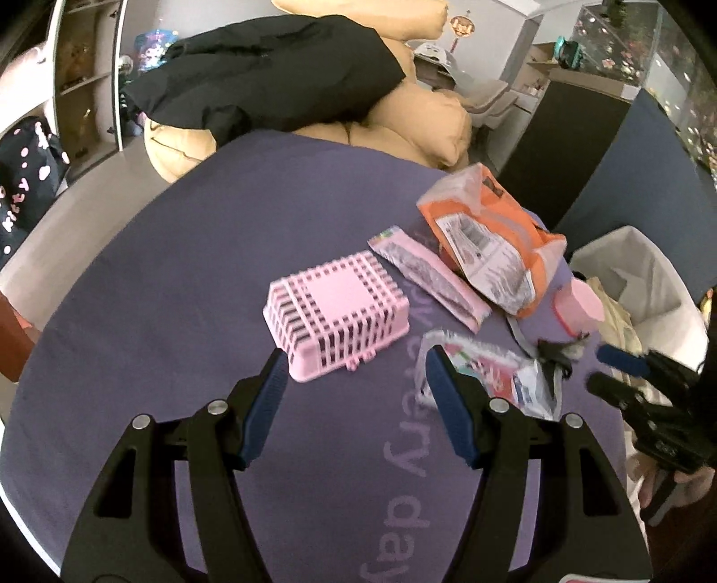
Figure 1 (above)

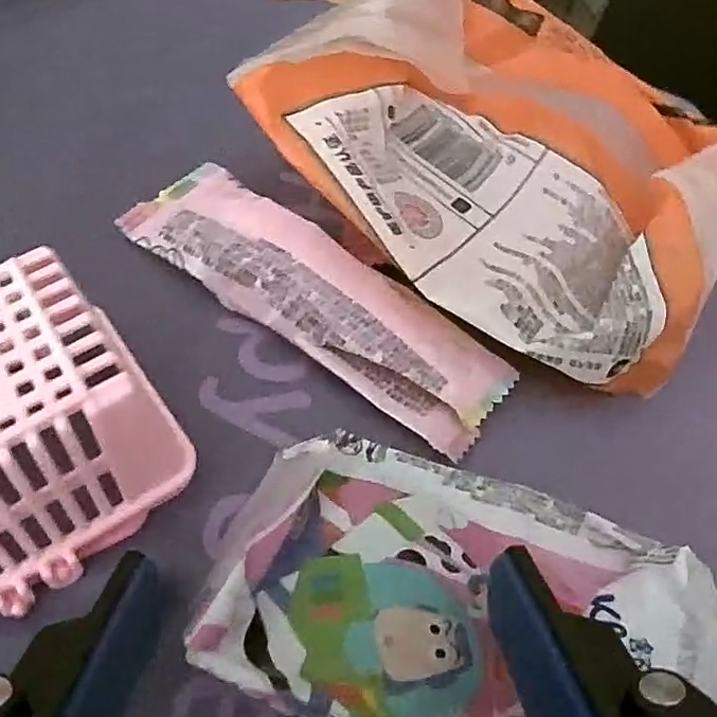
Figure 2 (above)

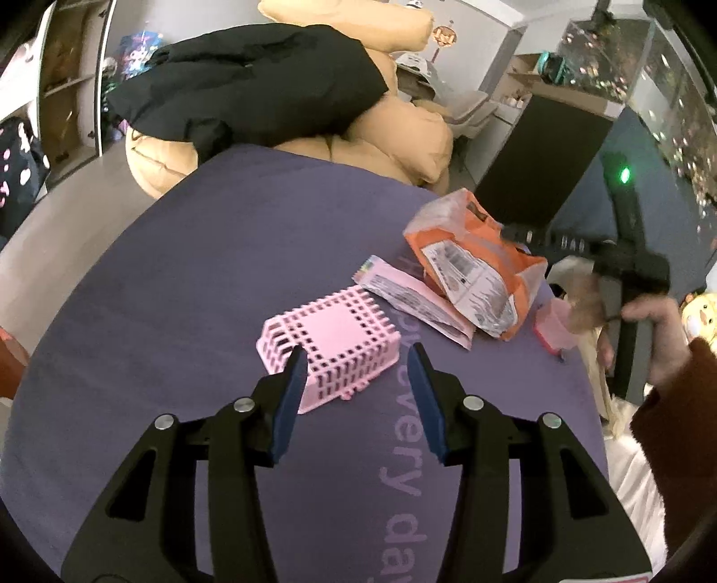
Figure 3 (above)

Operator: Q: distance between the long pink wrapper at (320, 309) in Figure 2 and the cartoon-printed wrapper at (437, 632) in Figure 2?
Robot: Best guess: 8.3cm.
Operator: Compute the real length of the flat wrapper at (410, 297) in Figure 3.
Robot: That's around 11.5cm.
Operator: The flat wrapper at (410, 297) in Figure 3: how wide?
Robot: Close to 2.8cm.
